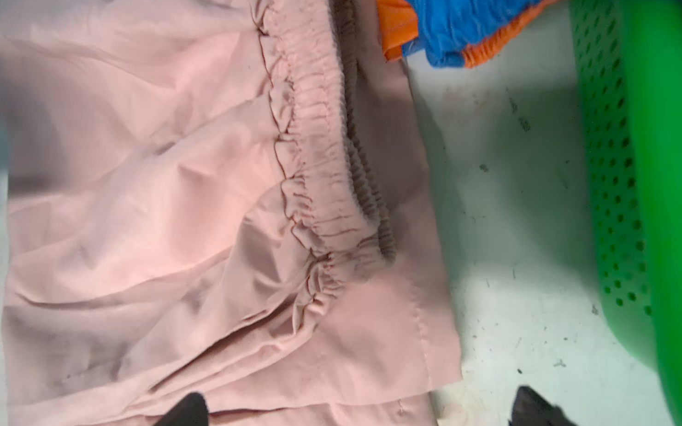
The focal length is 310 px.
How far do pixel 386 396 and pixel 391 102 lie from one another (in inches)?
6.29

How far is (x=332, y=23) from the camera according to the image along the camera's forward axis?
144 millimetres

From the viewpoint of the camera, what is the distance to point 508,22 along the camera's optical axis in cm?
10.0

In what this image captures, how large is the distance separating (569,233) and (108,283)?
274mm

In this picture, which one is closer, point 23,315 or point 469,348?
point 469,348

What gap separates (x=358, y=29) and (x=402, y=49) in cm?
3.2

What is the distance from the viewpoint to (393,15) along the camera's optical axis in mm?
184

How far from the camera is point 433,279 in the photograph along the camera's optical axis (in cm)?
17.2

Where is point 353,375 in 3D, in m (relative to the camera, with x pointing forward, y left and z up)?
(0.172, -0.008, -0.086)

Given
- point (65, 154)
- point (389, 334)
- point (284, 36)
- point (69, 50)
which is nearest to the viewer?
point (284, 36)

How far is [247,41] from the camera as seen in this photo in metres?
0.163

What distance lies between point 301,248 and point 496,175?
0.116m

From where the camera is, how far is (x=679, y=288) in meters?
0.078

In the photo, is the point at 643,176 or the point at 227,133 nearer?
the point at 643,176

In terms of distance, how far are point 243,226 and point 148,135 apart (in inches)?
3.86

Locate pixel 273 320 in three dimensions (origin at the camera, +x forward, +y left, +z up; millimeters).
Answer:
(167, 36, -55)

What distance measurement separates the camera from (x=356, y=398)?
170mm

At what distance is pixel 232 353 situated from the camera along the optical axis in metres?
0.165

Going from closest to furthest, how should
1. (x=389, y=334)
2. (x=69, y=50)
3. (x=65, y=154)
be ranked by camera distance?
(x=389, y=334) < (x=69, y=50) < (x=65, y=154)

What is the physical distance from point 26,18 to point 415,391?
304 mm

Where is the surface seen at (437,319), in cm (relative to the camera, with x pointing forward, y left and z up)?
(16.6, -5.3, -5.5)

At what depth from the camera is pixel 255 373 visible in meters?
0.181
